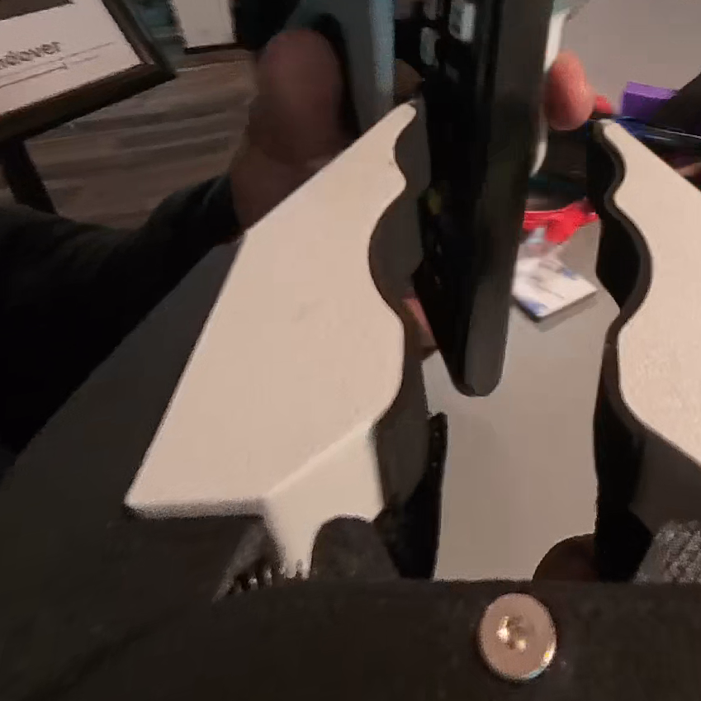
In this picture, how far from the camera is pixel [659, 140]? Give it in mm. 311 mm
Straight-line distance, pixel [171, 258] to pixel [459, 612]? Give it in mm. 279 mm
Camera distance of pixel [234, 146]? Give it in mm. 2660 mm
i need the depth for pixel [146, 145]
Give it in mm. 2811 mm
Pixel [325, 508] — depth? Give it in mm. 74 mm
